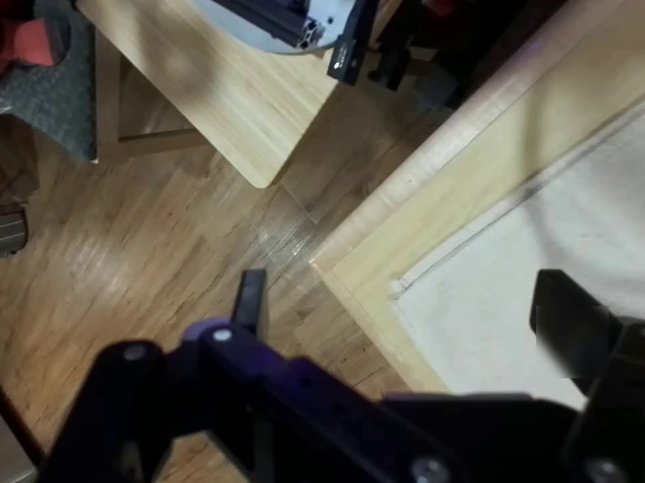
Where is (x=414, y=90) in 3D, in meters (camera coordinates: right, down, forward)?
(0.202, -0.335, 1.093)

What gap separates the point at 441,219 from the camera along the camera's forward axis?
0.392 metres

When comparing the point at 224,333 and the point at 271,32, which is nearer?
the point at 224,333

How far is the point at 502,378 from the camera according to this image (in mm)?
397

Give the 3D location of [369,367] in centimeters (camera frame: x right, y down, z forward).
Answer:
(14.0, 37.6, 146.5)

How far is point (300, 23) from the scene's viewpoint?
1.356 feet

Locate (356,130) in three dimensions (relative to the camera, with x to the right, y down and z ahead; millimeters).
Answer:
(88, -289, 1282)

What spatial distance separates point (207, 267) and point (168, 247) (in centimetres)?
18.0

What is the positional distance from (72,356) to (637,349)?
2.594 meters

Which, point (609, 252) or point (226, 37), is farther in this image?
point (226, 37)

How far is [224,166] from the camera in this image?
1532 millimetres

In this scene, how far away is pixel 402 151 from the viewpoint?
1.236m

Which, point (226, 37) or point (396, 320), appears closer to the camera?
point (396, 320)

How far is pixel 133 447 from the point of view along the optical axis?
83 millimetres

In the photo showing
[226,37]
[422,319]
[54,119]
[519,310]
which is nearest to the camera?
[519,310]

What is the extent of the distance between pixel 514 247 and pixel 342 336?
1160 millimetres

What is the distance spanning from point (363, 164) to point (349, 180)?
66 millimetres

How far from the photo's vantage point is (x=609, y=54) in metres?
0.311

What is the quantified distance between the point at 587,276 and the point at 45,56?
1.091m

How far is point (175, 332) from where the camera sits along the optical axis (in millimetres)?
1881

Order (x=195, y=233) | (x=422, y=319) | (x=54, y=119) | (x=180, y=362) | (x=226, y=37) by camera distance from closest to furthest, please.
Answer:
(x=180, y=362), (x=422, y=319), (x=226, y=37), (x=54, y=119), (x=195, y=233)

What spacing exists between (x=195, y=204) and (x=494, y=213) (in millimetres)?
1392

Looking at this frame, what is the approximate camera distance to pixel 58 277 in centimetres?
218.3
